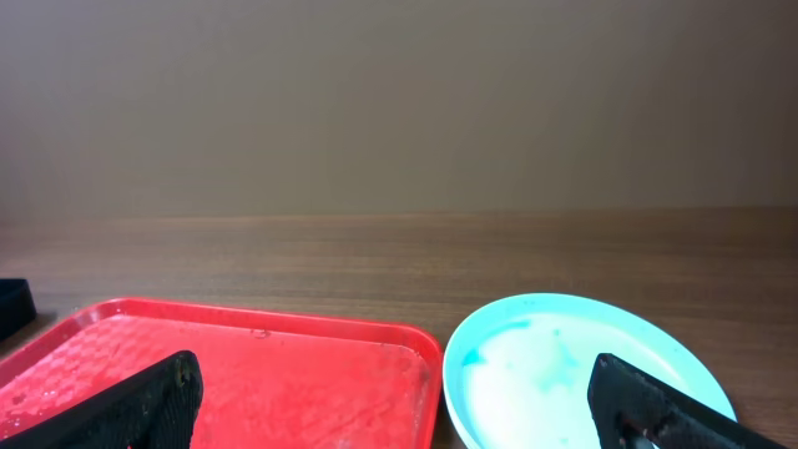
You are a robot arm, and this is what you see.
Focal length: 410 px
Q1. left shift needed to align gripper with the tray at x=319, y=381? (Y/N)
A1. Y

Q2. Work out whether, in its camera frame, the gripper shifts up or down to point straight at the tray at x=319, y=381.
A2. down

